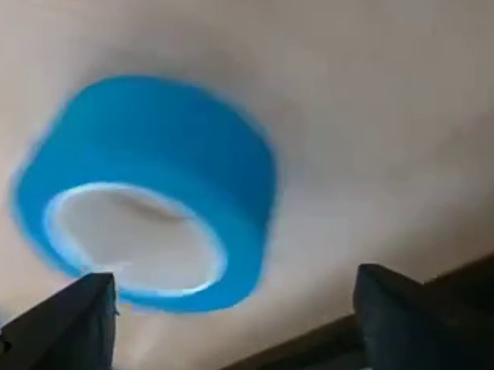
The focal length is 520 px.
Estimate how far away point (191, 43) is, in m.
0.107
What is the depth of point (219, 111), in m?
0.115
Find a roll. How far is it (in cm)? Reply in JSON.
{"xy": [188, 185], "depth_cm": 10.4}
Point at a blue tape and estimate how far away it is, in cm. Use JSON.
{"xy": [145, 132], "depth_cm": 10.7}
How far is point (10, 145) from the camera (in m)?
0.149
